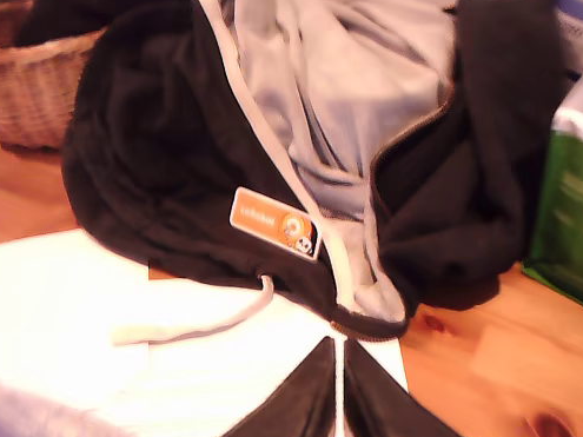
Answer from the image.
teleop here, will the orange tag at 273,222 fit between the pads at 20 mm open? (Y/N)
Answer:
N.
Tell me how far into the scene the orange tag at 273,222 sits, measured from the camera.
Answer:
18.3 in.
